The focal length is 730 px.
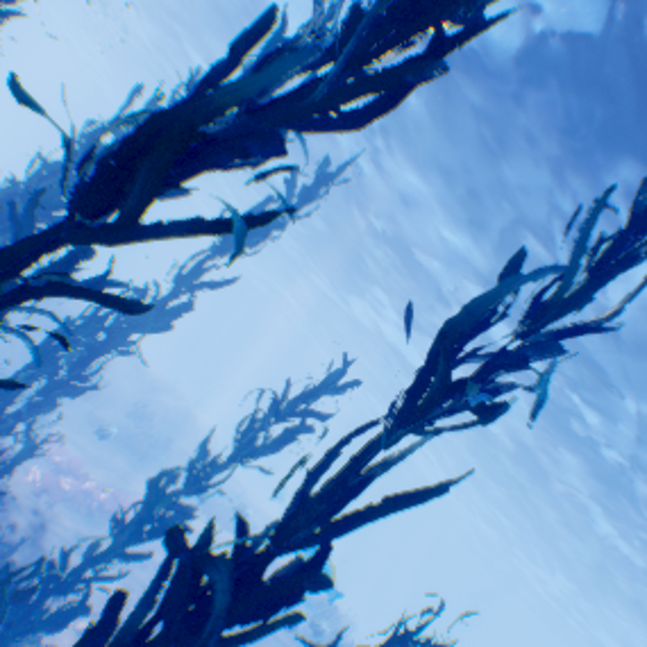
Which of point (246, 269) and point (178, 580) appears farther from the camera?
point (246, 269)

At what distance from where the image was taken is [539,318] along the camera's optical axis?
12.7ft

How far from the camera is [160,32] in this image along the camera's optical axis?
35.9 metres

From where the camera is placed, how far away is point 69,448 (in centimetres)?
2369

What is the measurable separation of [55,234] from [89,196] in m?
0.26

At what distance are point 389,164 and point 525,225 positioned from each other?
19.8ft

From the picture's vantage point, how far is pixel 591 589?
120 feet

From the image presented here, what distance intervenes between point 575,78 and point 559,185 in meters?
2.77

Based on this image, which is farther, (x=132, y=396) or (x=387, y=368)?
(x=387, y=368)

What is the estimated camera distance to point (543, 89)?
40.0 feet

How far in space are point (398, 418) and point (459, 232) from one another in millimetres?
16380

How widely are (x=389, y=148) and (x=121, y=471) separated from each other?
14.1 meters

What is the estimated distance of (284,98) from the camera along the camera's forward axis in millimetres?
3346

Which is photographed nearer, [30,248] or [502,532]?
[30,248]

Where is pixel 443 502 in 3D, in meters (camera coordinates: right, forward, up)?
(11.85, 68.75, -17.38)

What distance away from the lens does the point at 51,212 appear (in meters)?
9.32

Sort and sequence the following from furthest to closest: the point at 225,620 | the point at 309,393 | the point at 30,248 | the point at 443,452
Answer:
1. the point at 443,452
2. the point at 309,393
3. the point at 225,620
4. the point at 30,248

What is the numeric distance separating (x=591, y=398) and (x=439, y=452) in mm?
31224

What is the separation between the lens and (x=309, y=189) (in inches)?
412

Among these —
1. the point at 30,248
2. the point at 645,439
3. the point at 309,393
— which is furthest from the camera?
the point at 645,439

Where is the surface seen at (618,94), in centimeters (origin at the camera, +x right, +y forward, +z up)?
(445, 1062, 342)

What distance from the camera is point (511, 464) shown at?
3294cm

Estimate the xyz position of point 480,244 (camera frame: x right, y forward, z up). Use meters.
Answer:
(4.22, 18.98, 2.08)
